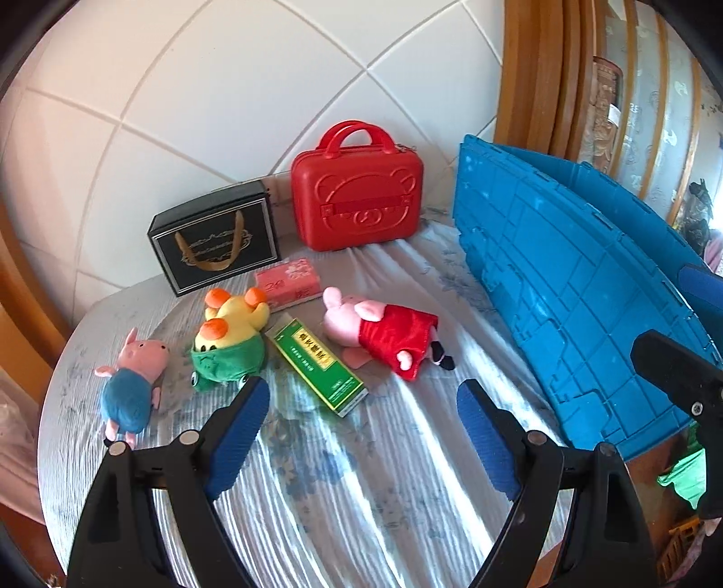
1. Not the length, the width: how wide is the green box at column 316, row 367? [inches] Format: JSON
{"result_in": 2.2}
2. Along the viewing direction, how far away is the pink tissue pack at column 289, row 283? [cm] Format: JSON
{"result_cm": 50.1}
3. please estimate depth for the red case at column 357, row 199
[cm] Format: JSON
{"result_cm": 56.3}
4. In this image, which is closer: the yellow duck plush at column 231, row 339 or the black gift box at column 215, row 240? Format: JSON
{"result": "yellow duck plush"}
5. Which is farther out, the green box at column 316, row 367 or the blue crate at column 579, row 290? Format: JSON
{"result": "green box"}
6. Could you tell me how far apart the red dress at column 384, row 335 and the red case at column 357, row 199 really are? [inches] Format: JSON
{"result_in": 12.6}
